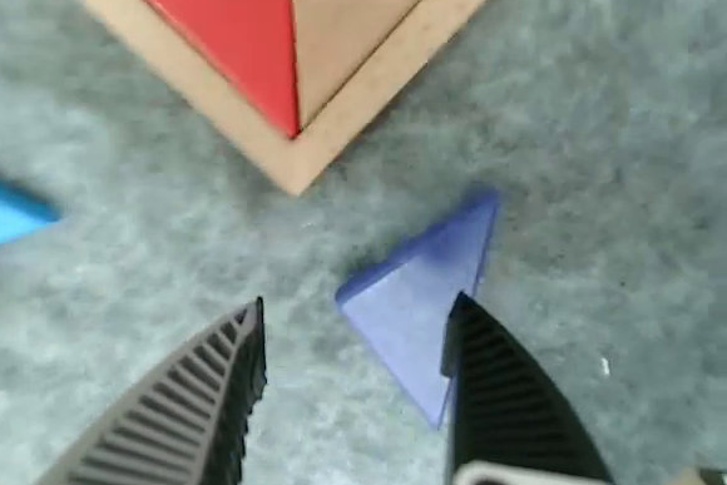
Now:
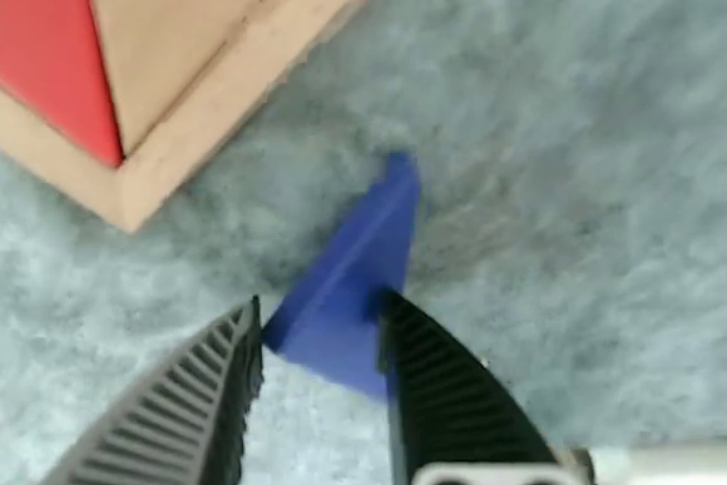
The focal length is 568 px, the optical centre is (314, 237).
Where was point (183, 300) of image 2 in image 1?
[324, 270]
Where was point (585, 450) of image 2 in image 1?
[719, 476]
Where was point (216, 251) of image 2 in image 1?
[358, 225]
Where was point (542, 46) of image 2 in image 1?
[648, 45]
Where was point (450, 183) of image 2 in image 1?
[569, 169]
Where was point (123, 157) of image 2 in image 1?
[298, 131]
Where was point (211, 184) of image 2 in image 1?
[361, 164]
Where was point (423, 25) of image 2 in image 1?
[543, 28]
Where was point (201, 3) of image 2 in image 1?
[371, 4]
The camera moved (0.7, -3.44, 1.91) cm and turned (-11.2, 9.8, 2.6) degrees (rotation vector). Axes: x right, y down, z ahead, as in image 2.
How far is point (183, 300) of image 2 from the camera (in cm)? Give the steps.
In image 1: (324, 270)
Lens distortion: small
Corrected for the turn = (324, 270) rotated by (11.2, -9.8, -2.6) degrees = (225, 160)
Parallax in y = 160 - 300 = -140 px
Pixels from centre = 160 - 237 = -77 px
Depth = (focal length × move down - pixels from centre × move ahead) / parallax = (568 × (-3.44) - (-77) × 1.91) / (-140) = (-1953.92 - (-147.07)) / (-140) = -1806.85 / (-140) = 12.9 cm
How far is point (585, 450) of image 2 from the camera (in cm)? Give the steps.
In image 1: (719, 476)
Lens distortion: small
Corrected for the turn = (719, 476) rotated by (11.2, -9.8, -2.6) degrees = (577, 324)
Parallax in y = 324 - 450 = -126 px
Pixels from centre = 324 - 237 = 87 px
Depth = (focal length × move down - pixels from centre × move ahead) / parallax = (568 × (-3.44) - 87 × 1.91) / (-126) = (-1953.92 - 166.17) / (-126) = -2120.09 / (-126) = 16.8 cm
